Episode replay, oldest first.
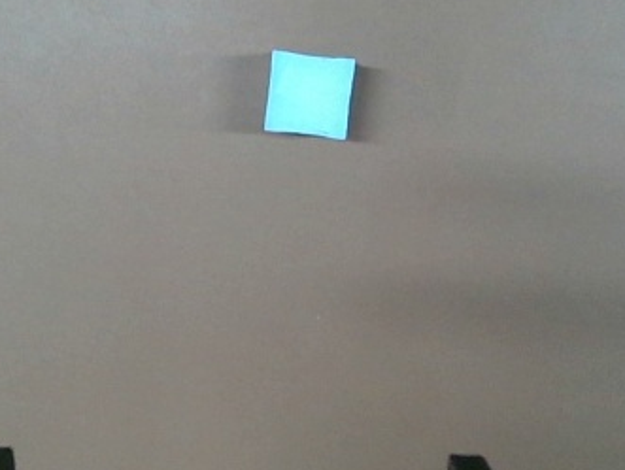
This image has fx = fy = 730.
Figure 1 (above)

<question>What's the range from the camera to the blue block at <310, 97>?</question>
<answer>~53.7 cm.</answer>
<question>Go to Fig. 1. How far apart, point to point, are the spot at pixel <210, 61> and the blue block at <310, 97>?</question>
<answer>~10.6 cm.</answer>
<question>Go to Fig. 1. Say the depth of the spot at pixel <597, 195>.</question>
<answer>~61.5 cm.</answer>
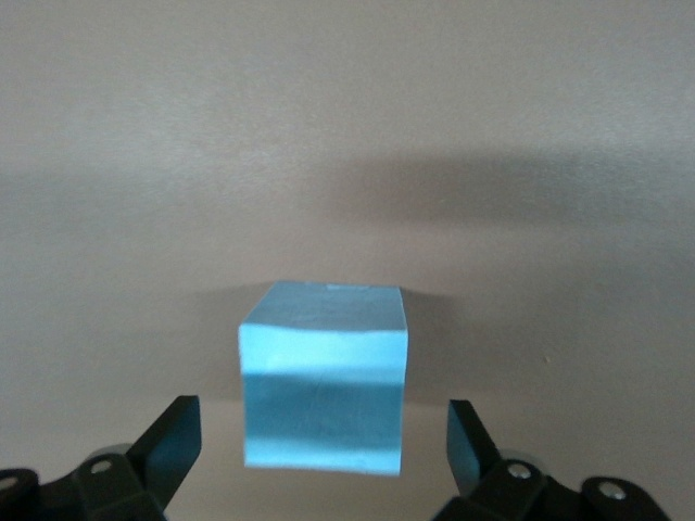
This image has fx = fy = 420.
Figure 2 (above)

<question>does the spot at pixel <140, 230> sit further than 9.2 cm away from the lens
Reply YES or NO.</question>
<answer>YES.</answer>
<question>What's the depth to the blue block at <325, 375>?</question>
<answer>~14.6 cm.</answer>
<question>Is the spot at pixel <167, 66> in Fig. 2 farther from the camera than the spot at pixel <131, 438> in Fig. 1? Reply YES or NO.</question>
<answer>NO.</answer>
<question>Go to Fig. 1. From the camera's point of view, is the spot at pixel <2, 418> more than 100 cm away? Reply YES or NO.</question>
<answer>NO.</answer>
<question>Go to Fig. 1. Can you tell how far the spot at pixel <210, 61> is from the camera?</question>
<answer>~59.2 cm.</answer>
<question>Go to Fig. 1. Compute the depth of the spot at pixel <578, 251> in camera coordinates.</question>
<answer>~62.4 cm.</answer>
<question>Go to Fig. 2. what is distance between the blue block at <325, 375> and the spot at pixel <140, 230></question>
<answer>~12.3 cm.</answer>
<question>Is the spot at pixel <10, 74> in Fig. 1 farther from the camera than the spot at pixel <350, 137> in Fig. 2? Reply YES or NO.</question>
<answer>YES.</answer>
